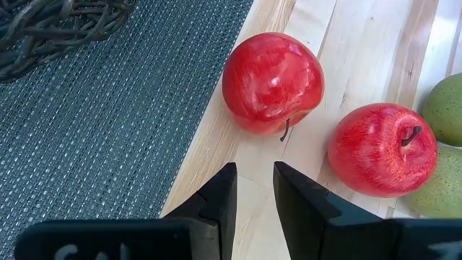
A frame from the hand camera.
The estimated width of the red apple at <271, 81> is 3.0 inches.
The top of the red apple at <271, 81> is 2.6 inches above the table.
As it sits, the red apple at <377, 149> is 2.9 inches tall.
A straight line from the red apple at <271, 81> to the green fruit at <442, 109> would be 8.2 inches long.
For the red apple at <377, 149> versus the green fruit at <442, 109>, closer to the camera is the red apple.
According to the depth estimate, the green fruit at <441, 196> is 8.2 inches from the camera.
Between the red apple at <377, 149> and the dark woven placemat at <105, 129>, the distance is 8.7 inches.
